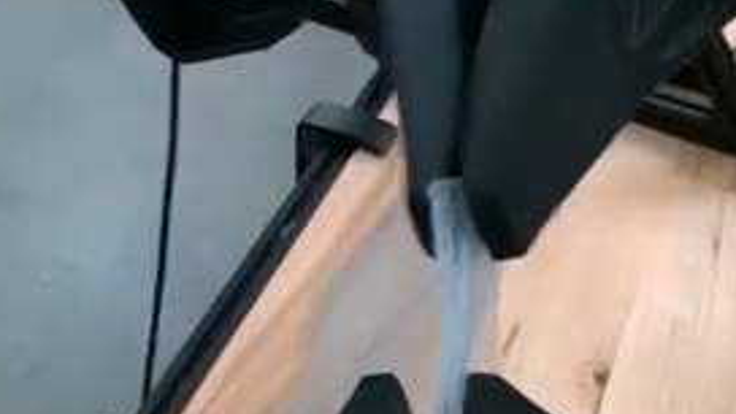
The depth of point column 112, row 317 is 133.4 cm.
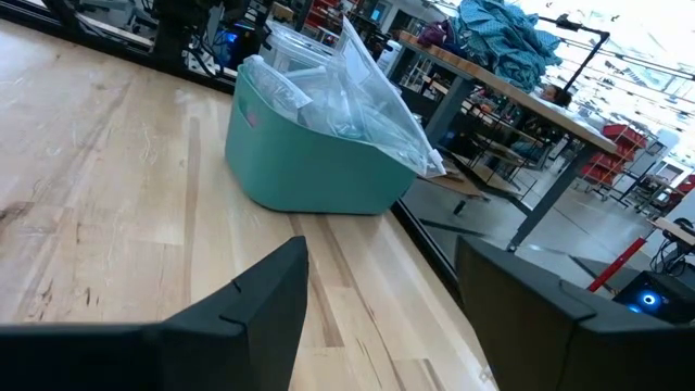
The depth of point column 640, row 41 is 393.9 cm.
